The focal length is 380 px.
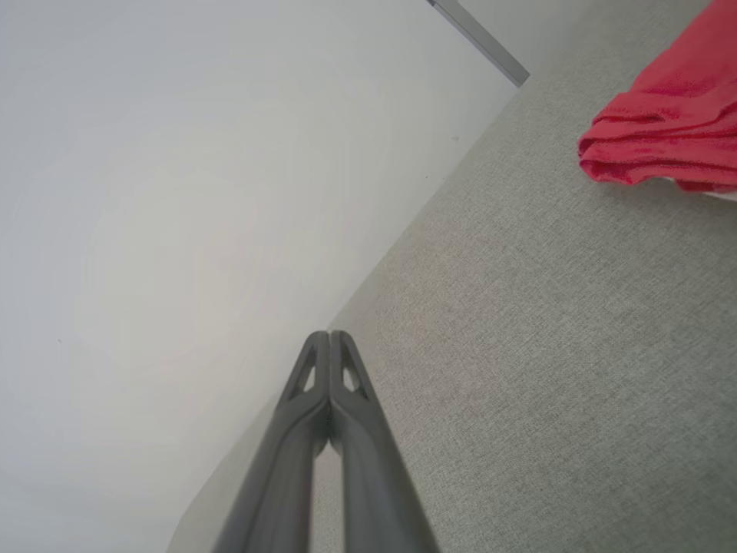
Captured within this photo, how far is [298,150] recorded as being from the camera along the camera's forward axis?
17.01 inches

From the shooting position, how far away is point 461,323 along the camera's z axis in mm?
269

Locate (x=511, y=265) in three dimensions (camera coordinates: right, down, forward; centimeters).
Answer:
(9.3, -0.7, 25.7)

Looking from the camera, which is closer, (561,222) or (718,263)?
(718,263)

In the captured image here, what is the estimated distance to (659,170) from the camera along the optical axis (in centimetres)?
16.0

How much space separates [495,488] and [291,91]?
0.40 metres

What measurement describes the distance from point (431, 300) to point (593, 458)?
16.0 cm

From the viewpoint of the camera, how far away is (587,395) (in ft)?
0.59

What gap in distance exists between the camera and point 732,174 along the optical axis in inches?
5.49

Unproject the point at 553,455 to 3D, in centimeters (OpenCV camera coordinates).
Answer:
(8.4, 8.2, 18.1)

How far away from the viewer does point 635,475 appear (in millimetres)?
154

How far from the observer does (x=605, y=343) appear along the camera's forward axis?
0.609ft

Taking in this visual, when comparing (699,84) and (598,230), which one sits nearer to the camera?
(699,84)

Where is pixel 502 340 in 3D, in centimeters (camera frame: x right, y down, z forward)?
(7.8, 3.8, 23.2)

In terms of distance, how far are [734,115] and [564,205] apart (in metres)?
0.11

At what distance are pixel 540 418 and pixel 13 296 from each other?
53.9 cm

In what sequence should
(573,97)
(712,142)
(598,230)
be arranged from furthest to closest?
(573,97), (598,230), (712,142)

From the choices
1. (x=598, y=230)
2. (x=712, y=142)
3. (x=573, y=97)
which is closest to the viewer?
(x=712, y=142)

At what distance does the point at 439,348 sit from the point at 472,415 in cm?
5.8

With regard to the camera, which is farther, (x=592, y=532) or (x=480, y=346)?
(x=480, y=346)

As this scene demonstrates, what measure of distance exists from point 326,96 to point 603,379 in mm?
380

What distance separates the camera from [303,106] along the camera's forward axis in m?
0.42

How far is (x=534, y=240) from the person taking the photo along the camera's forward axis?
0.25m
